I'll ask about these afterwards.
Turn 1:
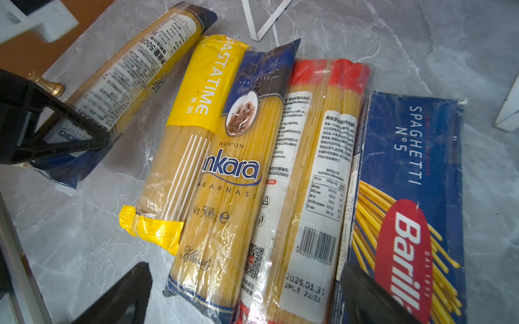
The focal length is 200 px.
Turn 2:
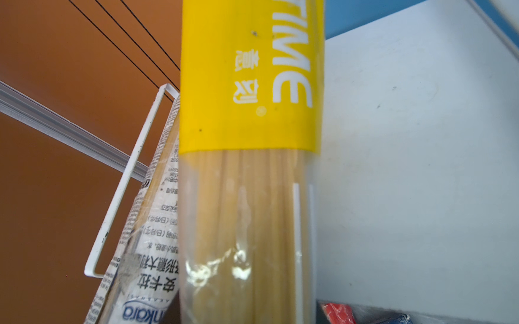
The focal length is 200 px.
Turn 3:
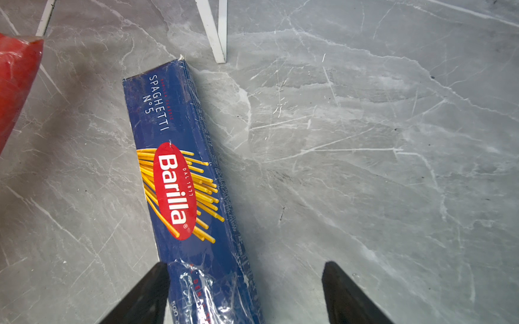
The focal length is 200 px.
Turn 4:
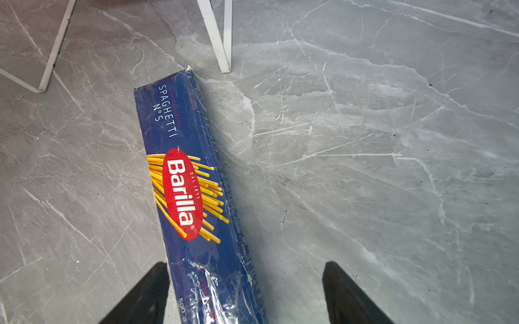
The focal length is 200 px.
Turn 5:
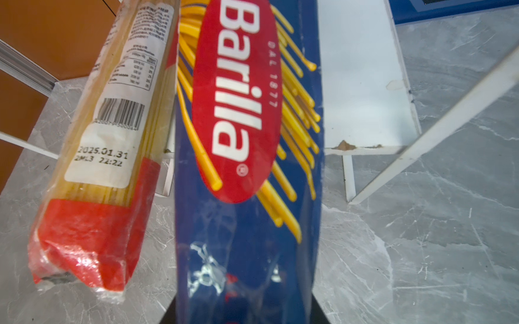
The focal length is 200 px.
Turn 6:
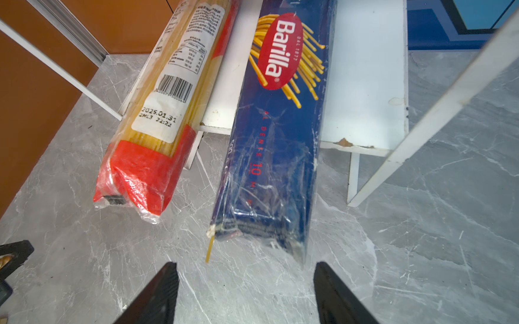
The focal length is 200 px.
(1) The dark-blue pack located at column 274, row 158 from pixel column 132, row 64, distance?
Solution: About 61.1 centimeters.
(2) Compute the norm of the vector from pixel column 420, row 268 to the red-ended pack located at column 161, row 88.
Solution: About 34.6 centimeters.
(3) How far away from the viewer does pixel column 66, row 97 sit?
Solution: About 55.1 centimeters.
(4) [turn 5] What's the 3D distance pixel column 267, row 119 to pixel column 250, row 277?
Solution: About 4.7 centimeters.
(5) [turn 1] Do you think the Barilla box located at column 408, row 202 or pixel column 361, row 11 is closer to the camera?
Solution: The Barilla box located at column 408, row 202.
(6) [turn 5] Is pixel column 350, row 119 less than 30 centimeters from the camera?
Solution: Yes.
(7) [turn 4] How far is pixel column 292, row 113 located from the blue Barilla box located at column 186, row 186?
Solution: About 14.1 centimeters.
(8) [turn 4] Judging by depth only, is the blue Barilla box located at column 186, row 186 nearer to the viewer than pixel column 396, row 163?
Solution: Yes.
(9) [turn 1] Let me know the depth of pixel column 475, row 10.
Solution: About 23.7 centimeters.
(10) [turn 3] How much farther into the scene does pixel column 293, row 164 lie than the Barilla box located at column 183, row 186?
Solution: About 4.2 centimeters.
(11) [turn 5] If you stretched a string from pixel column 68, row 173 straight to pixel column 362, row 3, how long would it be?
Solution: About 24.4 centimeters.
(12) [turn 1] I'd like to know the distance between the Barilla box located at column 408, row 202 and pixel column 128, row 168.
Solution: About 31.0 centimeters.
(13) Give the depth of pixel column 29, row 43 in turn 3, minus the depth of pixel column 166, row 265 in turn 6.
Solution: 10.0 centimeters.
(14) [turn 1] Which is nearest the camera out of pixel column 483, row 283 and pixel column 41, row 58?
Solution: Pixel column 483, row 283.
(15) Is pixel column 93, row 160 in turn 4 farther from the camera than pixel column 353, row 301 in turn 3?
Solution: Yes.
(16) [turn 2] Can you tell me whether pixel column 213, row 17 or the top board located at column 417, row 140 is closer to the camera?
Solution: Pixel column 213, row 17.
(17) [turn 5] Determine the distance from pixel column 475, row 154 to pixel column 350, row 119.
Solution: About 24.7 centimeters.
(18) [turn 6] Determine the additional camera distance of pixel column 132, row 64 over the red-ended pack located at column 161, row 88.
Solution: About 36.7 centimeters.
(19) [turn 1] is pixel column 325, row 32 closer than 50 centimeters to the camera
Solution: Yes.
